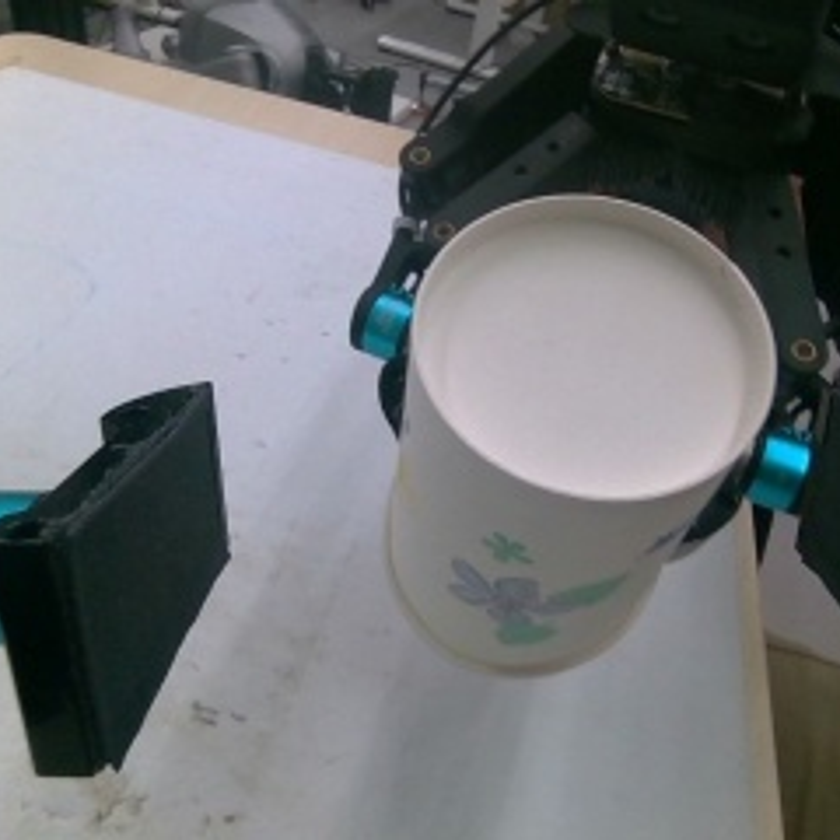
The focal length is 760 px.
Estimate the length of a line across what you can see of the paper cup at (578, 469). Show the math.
Real size ≈ 8.9 cm
Endpoints: (553, 669), (612, 200)
Apparent size = √((612 − 553)² + (669 − 200)²) = 473 px
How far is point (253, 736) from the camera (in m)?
0.216
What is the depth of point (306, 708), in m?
0.225
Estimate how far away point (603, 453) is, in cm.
10.7
